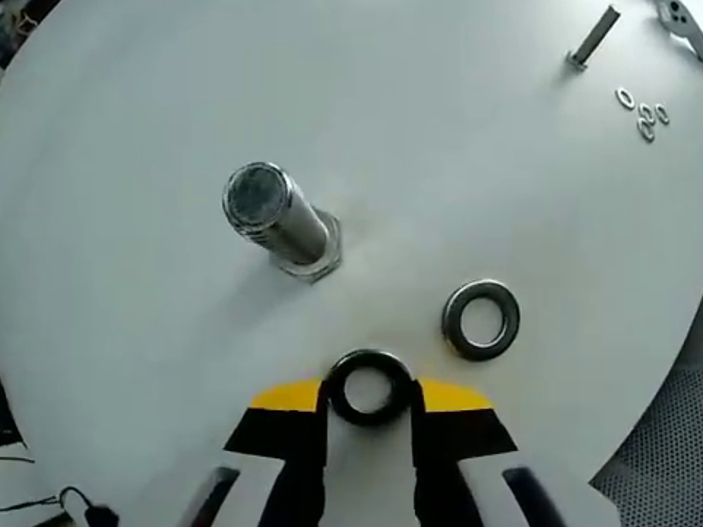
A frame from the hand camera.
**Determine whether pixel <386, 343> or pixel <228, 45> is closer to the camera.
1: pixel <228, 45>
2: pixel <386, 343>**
2

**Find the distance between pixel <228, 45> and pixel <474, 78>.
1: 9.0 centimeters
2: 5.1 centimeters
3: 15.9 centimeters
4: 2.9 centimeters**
3

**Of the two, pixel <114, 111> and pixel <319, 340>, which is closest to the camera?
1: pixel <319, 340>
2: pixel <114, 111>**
1

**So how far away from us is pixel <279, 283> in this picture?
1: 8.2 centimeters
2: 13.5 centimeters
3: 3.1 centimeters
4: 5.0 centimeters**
2

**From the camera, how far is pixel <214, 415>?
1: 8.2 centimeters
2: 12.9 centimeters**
2

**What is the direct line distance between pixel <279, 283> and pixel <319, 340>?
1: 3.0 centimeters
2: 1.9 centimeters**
1

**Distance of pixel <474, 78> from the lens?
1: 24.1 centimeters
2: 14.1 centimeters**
2

